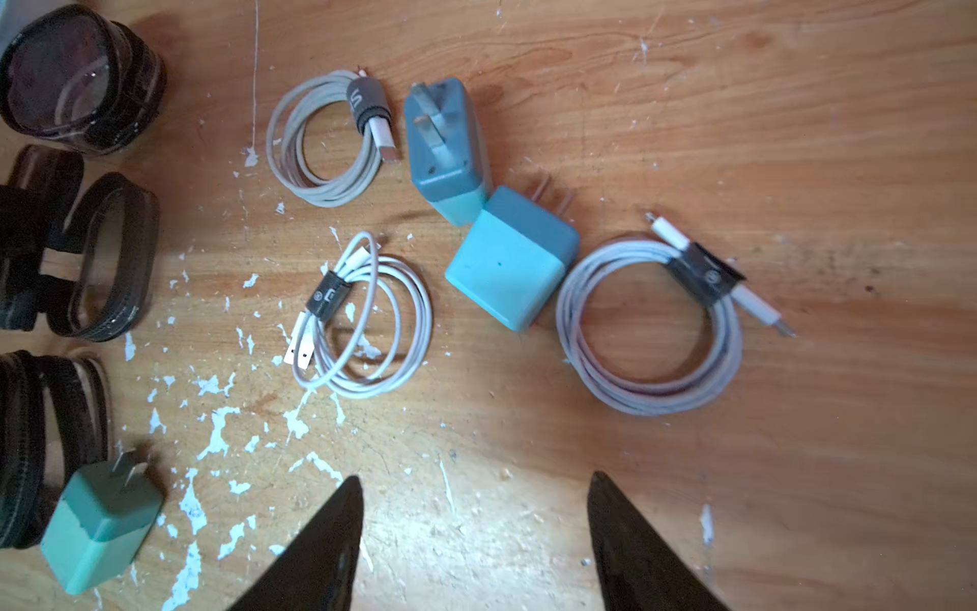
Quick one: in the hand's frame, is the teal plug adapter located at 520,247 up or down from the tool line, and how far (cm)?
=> 4.4 cm up
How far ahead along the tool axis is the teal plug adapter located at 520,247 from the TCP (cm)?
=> 6.9 cm
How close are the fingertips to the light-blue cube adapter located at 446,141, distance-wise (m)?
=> 0.114 m
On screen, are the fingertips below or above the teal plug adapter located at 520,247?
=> below
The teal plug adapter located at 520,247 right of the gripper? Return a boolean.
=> true
